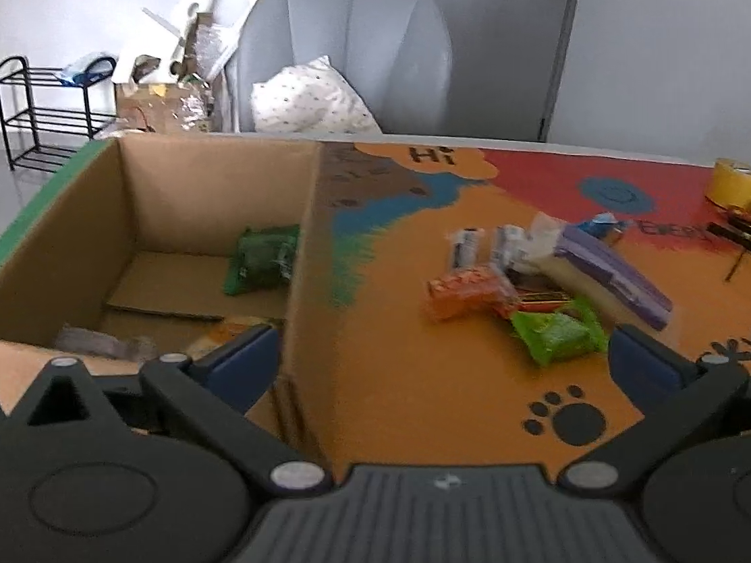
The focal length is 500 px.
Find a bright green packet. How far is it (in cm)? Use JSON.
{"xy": [559, 335], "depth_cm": 31.8}
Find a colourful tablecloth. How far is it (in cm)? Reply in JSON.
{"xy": [451, 406], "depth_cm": 28.6}
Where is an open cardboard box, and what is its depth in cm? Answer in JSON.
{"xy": [215, 190], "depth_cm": 33.3}
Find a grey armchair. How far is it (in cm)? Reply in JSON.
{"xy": [350, 48], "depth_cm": 111.6}
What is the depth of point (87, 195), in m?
0.261
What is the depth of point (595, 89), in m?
1.852
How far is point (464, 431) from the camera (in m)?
0.269
